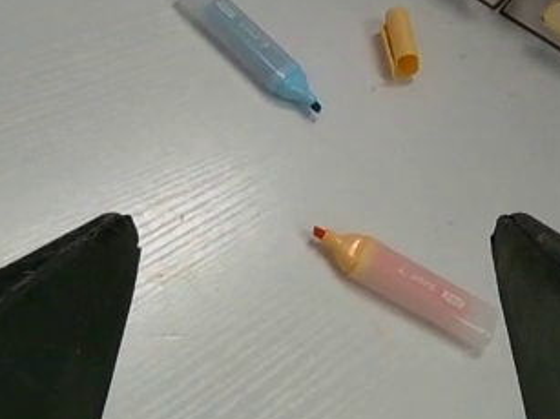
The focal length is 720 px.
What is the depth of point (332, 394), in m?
0.32
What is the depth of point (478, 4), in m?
0.51
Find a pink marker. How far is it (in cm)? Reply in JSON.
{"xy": [405, 288], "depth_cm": 34.8}
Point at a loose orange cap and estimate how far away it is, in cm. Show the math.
Location: (398, 42)
Endpoints: (392, 8), (406, 81)
Apparent size = sqrt((406 - 392)**2 + (81 - 8)**2) = 74 px
True size ~ 4.6 cm
Distance = focal length * true size / apparent size = 720 * 4.6 / 74 = 44.8 cm
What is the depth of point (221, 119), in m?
0.37
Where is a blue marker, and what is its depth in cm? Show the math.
Location: (247, 46)
Endpoints: (234, 65), (265, 32)
Apparent size = sqrt((265 - 234)**2 + (65 - 32)**2) = 45 px
True size ~ 2.5 cm
Distance = focal length * true size / apparent size = 720 * 2.5 / 45 = 40.0 cm
